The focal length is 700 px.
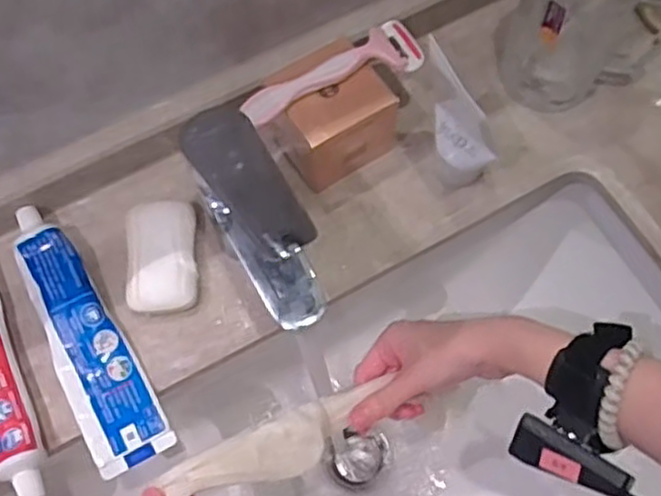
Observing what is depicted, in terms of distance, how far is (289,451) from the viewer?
46.7cm

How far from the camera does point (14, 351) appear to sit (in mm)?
482

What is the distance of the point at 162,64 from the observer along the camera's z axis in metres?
0.484

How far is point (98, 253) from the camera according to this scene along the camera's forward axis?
52.0 centimetres

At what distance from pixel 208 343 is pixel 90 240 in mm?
124

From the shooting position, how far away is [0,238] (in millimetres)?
518

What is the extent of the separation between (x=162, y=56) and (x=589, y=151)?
12.96 inches

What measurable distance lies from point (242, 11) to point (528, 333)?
285mm

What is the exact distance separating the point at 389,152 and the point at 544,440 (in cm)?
23.7

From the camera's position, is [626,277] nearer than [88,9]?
No

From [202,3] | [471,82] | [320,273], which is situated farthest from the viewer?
[471,82]

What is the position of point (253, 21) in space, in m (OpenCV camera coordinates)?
(-0.054, -0.159, 0.493)

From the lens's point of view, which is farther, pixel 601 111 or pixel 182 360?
pixel 601 111

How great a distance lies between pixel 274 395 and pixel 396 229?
210mm

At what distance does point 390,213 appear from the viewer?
1.720 feet

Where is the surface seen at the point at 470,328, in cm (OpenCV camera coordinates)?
(9.3, 5.3, 46.4)

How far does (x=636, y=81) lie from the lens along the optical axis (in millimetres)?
567

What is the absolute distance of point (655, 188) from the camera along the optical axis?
531 millimetres

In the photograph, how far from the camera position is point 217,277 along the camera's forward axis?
1.672 feet

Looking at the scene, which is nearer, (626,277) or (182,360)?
(182,360)

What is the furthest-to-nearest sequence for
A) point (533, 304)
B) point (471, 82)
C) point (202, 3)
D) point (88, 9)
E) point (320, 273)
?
point (533, 304)
point (471, 82)
point (320, 273)
point (202, 3)
point (88, 9)

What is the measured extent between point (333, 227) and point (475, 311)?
20.1 cm

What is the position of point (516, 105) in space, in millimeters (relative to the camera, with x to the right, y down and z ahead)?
(148, -113, 558)
